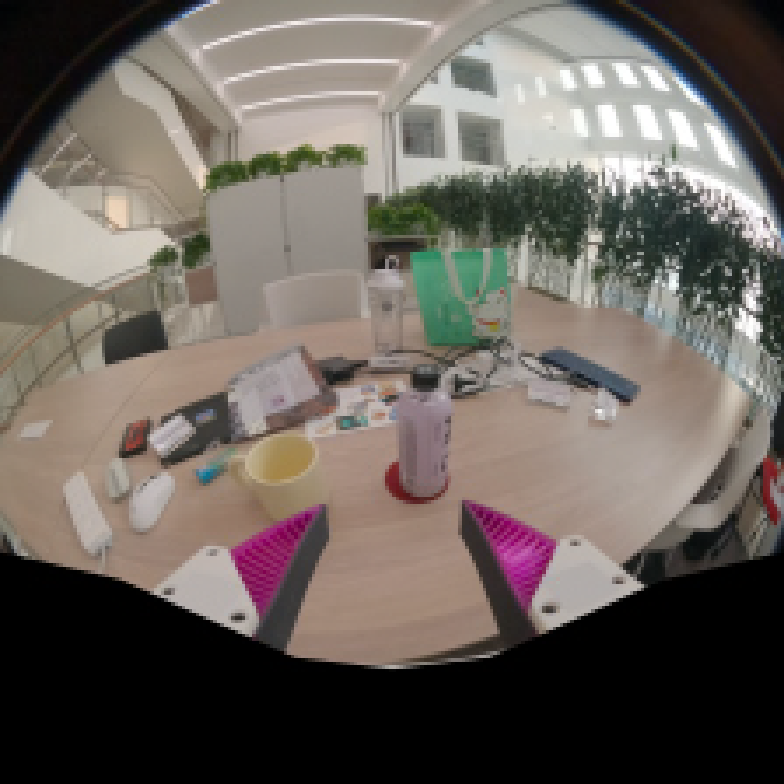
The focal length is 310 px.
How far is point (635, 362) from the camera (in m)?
0.74
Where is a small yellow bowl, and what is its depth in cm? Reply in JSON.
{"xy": [281, 463], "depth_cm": 39.4}
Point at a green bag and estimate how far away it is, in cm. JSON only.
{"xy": [463, 292], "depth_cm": 75.3}
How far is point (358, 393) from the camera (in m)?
0.63
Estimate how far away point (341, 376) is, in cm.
67.2
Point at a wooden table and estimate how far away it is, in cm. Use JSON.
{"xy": [386, 579], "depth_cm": 28.6}
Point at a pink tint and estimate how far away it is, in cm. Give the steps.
Pixel: (421, 439)
Opposite edges: (400, 432), (449, 432)
Size in pixels = 449 - 400 = 49 px
Physical size ≈ 5.2 cm
Distance = focal length × physical size / size in pixels = 310 × 5.2 / 49 = 32.9 cm
